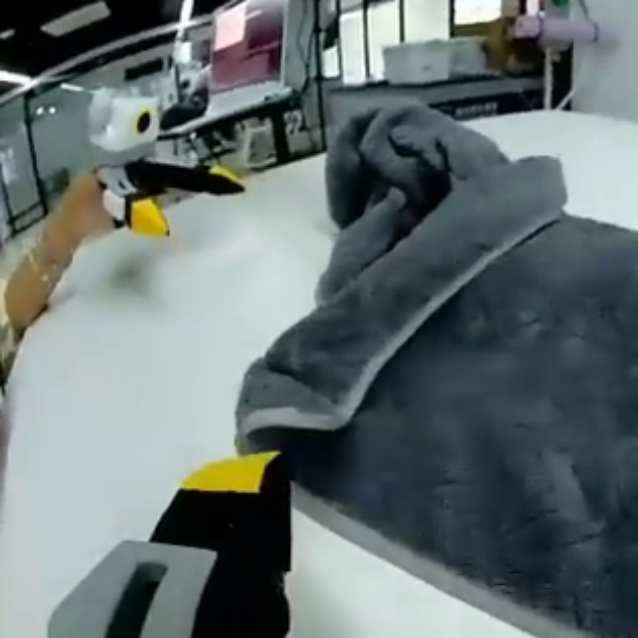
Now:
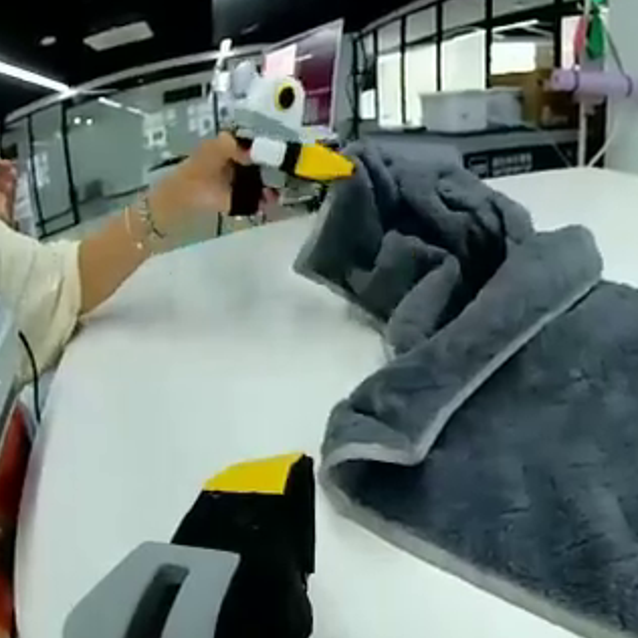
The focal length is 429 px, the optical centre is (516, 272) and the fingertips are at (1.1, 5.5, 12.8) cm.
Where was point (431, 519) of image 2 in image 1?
[356, 494]
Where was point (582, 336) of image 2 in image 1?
[534, 274]
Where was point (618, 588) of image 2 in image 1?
[573, 577]
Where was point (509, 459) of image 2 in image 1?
[447, 420]
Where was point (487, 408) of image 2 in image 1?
[422, 360]
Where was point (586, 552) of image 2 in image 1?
[536, 532]
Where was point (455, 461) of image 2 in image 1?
[385, 423]
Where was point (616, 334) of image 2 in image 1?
[574, 271]
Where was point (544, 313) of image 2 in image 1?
[488, 250]
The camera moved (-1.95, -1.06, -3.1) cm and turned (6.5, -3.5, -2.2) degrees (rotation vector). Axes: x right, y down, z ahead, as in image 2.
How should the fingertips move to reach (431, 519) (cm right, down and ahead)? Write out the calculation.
Same point in image 1: (356, 494)
Lens distortion: too large to triangulate
Depth by eye ≈ 17.4 cm
Right of the camera ≈ -4.0 cm
Down from the camera ≈ 11.6 cm
Offset = (right, down, depth) − fingertips = (-4.0, 11.6, 17.4) − (1.1, 5.5, 12.8) = (-5.1, 6.1, 4.6) cm
Would the fingertips close on that exact spot? no
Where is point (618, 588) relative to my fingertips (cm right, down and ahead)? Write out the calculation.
Same point in image 1: (573, 577)
Lens distortion: too large to triangulate
Depth by eye ≈ 13.6 cm
Right of the camera ≈ 4.2 cm
Down from the camera ≈ 12.9 cm
Offset = (right, down, depth) − fingertips = (4.2, 12.9, 13.6) − (1.1, 5.5, 12.8) = (3.1, 7.4, 0.8) cm
Would the fingertips close on that exact spot? no
